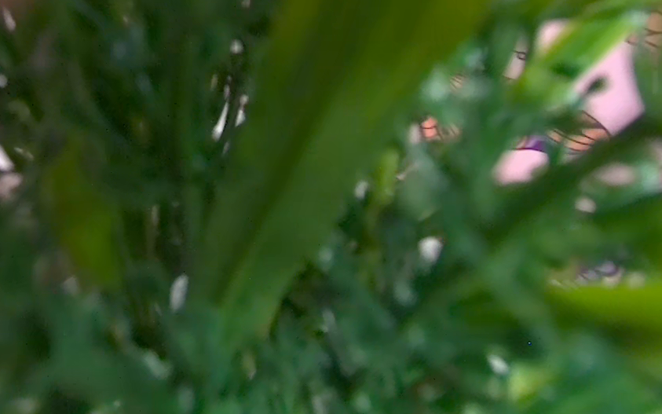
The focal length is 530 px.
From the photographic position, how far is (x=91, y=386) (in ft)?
0.255

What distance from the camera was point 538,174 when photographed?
0.092m

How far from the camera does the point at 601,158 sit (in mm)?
86

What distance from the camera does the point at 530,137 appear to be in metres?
0.094
